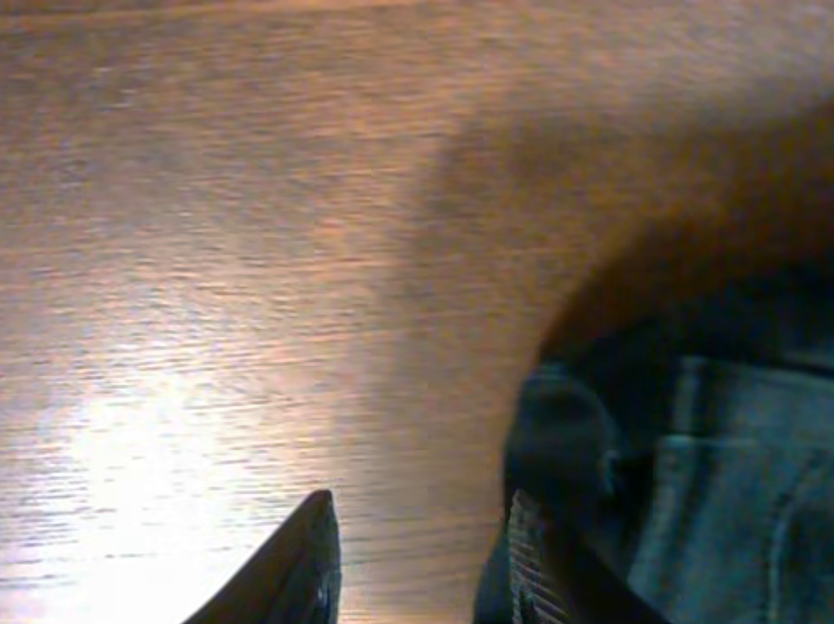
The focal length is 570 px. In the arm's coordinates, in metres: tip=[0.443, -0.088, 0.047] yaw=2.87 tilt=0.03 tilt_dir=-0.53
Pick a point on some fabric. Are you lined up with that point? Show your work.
Fabric: at (753, 440)
Where the gripper would land: (433, 354)
Error right in the picture: about 0.080 m
Error up in the picture: about -0.016 m
Picture right, in the arm's axes = (cos(yaw), sin(yaw)) = (cos(2.87), sin(2.87)) = (-0.963, 0.268)
Picture up, in the arm's axes = (-sin(yaw), cos(yaw)) = (-0.268, -0.963)
Move = error right * picture right + error up * picture up = 0.080 * (-0.963, 0.268) + (-0.016) * (-0.268, -0.963) = (-0.073, 0.037) m
New position = tip + move = (0.443, -0.088) + (-0.073, 0.037) = (0.370, -0.051) m
Distance to move = sqrt((-0.073)^2 + 0.037^2) = 0.082 m
Lined up (within 0.02 m)? 0.082 >= 0.02, so no
